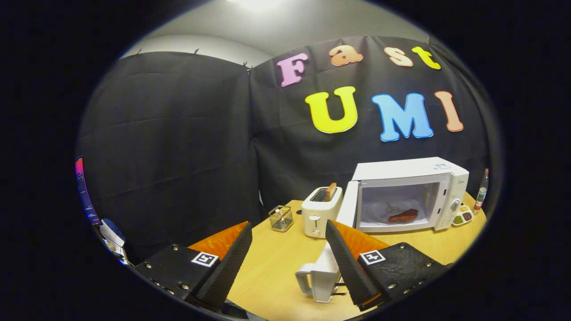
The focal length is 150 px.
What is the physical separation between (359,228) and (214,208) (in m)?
0.748

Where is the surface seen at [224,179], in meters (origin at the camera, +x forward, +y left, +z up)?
(0.805, 0.386, -0.086)

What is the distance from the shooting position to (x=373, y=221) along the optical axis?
0.419 metres

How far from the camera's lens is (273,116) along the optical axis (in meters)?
0.931

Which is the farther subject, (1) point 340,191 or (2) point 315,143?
(2) point 315,143

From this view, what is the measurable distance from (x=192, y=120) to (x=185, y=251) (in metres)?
0.828

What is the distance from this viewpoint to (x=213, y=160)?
75.1 cm

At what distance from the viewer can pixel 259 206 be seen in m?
1.031

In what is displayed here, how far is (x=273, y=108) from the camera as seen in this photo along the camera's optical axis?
0.929 metres

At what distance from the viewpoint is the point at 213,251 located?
7.8 cm

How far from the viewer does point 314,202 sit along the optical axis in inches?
18.56

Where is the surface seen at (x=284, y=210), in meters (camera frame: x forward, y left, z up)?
(0.579, 0.022, -0.210)

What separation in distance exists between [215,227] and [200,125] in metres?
0.682

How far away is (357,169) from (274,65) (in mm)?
1067

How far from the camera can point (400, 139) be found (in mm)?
609

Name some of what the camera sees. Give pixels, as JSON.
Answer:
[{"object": "open microwave", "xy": [408, 194]}, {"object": "small dishes", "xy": [463, 216]}, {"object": "white jug", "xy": [317, 277]}]

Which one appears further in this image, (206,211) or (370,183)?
(206,211)

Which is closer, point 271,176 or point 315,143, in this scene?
point 315,143
